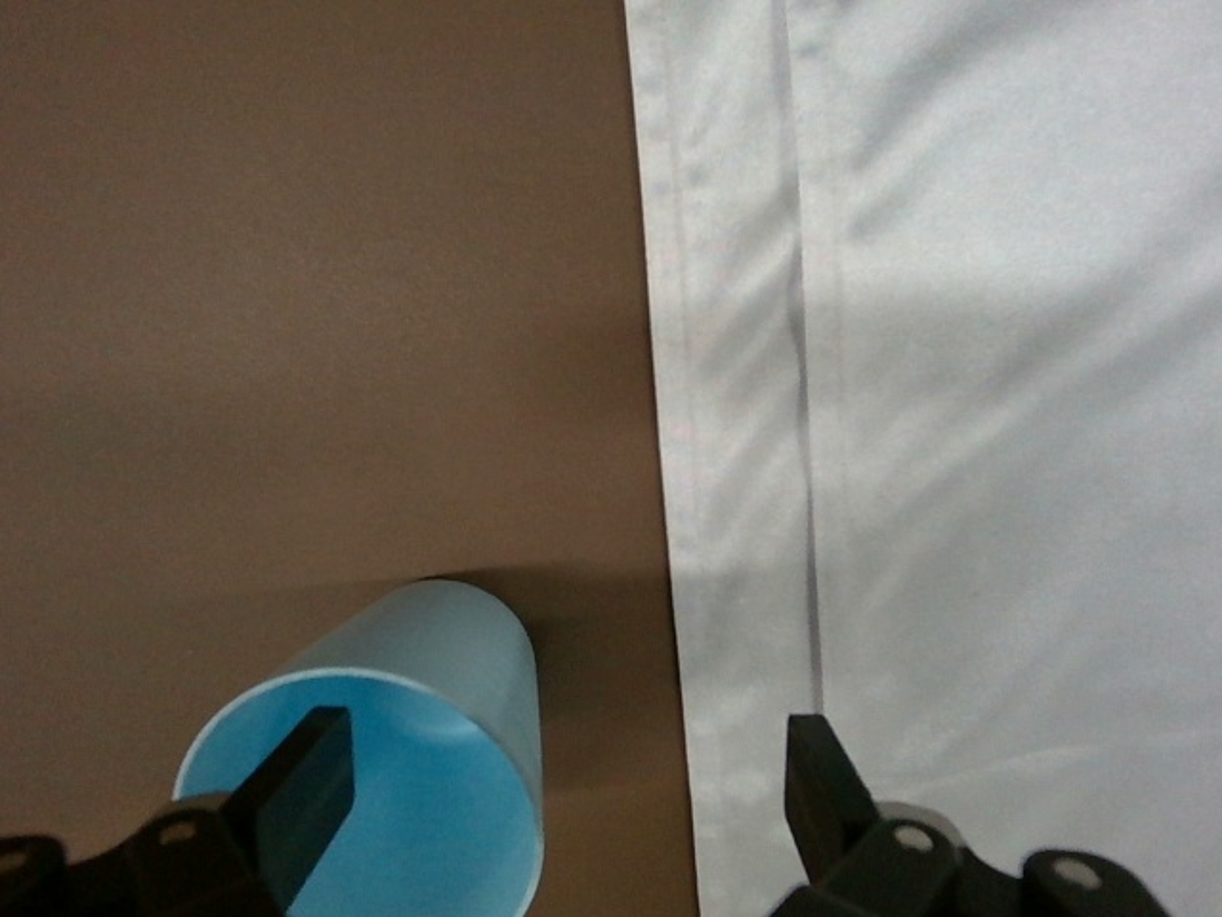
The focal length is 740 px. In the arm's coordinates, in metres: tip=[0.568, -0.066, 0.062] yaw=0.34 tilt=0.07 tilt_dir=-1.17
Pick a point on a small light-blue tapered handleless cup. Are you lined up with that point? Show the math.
Small light-blue tapered handleless cup: at (430, 669)
Where the gripper would land: (583, 632)
Gap right in the image ≈ -0.029 m
Gap up in the image ≈ 0.021 m, ignoring height (the point only appears below the landing spot because of the viewpoint)
Image right, in the arm's axes = (cos(yaw), sin(yaw)) = (cos(0.34), sin(0.34)) = (0.943, 0.333)
Image up, in the arm's axes = (-sin(yaw), cos(yaw)) = (-0.333, 0.943)
Move = gap right × image right + gap up × image up = -0.029 × (0.943, 0.333) + 0.021 × (-0.333, 0.943) = (-0.034, 0.010) m
New position = tip + move = (0.568, -0.066) + (-0.034, 0.010) = (0.534, -0.056) m
Length of the move = √((-0.034)² + 0.010²) = 0.035 m
Lined up (within 0.02 m)? 0.035 ≥ 0.02, so no
